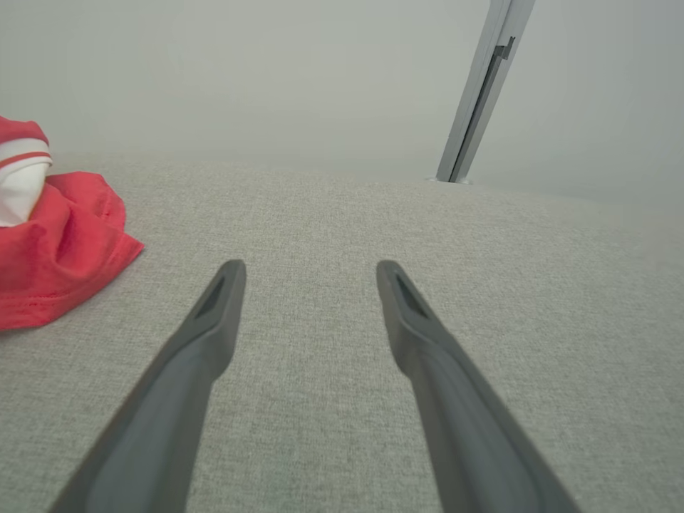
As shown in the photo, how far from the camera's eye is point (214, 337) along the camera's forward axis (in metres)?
0.080

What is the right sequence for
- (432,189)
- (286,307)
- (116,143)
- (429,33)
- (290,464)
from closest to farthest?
(290,464)
(286,307)
(432,189)
(429,33)
(116,143)

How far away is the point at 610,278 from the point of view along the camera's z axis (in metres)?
0.289

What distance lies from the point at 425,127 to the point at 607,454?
23.70 inches

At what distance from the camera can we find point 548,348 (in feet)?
0.731

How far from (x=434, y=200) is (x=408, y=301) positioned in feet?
0.958

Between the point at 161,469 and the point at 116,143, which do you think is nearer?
the point at 161,469

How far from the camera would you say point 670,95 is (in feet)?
2.056

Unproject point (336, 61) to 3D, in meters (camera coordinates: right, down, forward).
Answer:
(-0.009, -0.338, 0.594)

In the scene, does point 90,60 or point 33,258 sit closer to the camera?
point 33,258

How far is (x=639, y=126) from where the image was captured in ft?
2.174

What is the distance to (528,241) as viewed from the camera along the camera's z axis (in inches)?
12.46

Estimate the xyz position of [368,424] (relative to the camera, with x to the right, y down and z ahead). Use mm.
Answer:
(13, 83, 174)

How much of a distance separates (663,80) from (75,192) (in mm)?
895

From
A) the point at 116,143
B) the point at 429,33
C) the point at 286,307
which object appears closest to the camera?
the point at 286,307

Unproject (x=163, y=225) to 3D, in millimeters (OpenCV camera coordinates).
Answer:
(-145, -25, 275)

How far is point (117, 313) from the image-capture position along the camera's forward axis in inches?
8.00

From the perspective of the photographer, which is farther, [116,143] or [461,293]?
[116,143]

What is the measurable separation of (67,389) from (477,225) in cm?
32.4

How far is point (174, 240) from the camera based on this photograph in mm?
261

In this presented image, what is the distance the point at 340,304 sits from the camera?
0.229 meters

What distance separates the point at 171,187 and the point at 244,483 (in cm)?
27.4

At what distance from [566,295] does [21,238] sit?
352 mm
